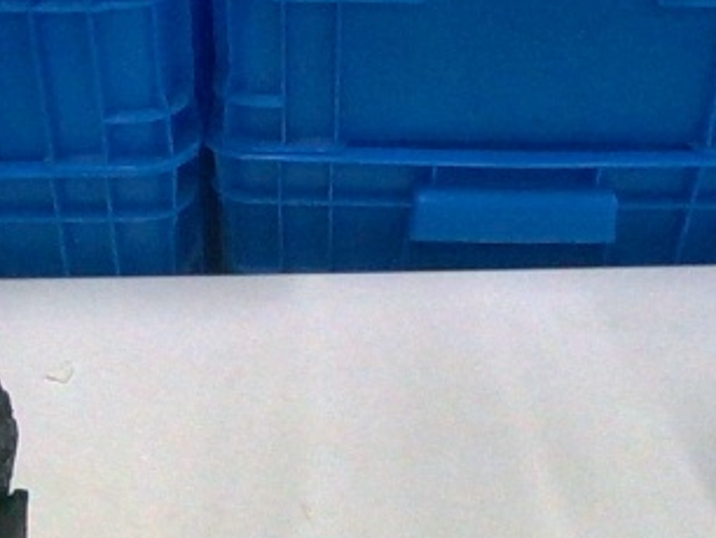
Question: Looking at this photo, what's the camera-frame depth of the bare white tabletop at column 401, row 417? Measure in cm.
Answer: 40.0 centimetres.

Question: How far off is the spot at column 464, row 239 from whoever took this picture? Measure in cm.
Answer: 48.9 centimetres.

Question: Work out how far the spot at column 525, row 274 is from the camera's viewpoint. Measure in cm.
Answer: 48.5 centimetres.

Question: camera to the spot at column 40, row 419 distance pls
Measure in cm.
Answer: 39.2 centimetres.

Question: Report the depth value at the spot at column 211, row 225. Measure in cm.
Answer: 52.4 centimetres.

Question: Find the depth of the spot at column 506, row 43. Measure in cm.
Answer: 44.8 centimetres.

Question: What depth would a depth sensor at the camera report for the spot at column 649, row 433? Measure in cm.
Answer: 39.7 centimetres.

